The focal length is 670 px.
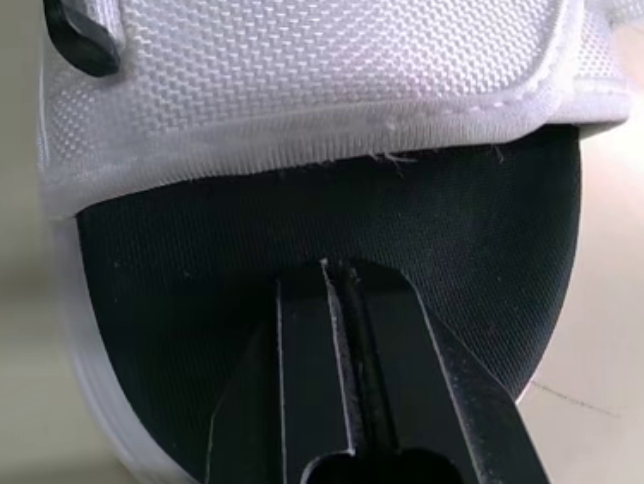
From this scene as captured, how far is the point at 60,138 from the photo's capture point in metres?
0.091

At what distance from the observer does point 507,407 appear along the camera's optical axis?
0.068 meters

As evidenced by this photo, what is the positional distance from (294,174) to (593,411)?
84 mm

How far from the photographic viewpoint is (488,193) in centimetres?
11.6

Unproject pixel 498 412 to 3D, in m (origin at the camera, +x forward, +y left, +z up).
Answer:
(0.067, -0.017, -0.017)

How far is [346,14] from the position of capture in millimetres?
89

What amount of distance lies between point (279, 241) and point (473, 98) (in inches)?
1.36

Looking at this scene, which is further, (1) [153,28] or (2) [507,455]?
(1) [153,28]

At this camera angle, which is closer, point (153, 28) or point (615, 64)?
point (153, 28)

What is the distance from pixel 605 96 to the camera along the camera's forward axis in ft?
0.373

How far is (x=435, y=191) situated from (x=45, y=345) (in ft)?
0.233

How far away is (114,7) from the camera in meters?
0.085

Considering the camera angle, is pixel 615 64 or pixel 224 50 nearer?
pixel 224 50

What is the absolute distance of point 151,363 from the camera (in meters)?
0.099

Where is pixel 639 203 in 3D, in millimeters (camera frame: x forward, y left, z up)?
(160, -73, 9)

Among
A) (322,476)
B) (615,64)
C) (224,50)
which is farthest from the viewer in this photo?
(615,64)

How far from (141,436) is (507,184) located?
0.073 m

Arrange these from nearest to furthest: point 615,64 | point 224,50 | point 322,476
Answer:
point 322,476 → point 224,50 → point 615,64

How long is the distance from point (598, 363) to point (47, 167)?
0.379ft

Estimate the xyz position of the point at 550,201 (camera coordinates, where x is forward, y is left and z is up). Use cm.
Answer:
(11.9, -3.9, 0.7)

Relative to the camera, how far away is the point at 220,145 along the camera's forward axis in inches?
3.42

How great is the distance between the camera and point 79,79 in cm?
8.9

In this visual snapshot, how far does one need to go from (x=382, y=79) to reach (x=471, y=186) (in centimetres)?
3.4
